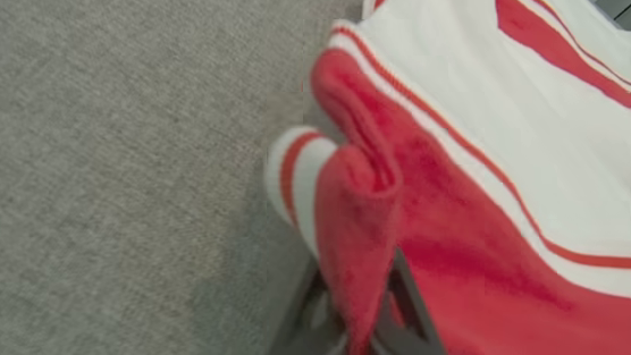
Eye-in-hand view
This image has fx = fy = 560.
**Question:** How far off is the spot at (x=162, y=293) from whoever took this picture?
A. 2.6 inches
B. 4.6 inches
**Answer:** B.

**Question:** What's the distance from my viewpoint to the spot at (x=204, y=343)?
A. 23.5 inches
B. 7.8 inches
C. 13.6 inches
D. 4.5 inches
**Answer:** D.

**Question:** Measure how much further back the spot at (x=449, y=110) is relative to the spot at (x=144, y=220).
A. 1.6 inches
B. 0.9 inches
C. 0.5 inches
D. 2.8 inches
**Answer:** A.

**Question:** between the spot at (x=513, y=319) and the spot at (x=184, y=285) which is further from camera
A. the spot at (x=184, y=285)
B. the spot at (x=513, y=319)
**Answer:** B.

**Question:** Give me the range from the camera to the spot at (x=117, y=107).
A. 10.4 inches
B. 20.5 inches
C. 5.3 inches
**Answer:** C.

